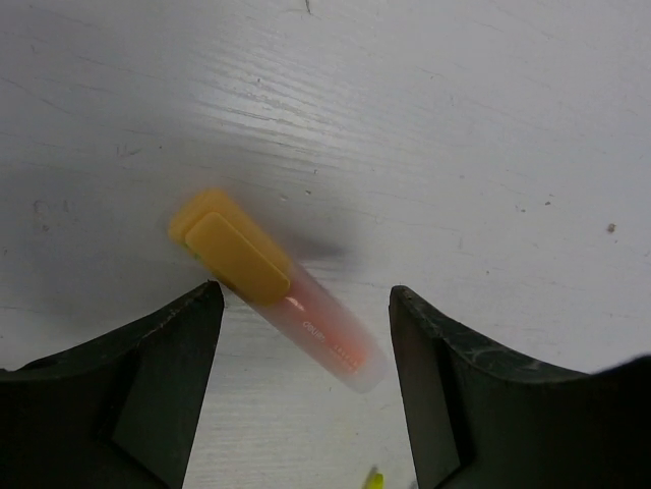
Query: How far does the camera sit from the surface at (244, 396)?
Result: 0.179 meters
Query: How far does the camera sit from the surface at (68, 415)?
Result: 0.061 meters
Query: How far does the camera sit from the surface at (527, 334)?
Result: 0.229 meters
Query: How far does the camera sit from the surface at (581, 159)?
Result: 0.194 meters
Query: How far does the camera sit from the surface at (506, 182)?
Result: 0.184 meters
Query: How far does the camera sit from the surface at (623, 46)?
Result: 0.178 meters
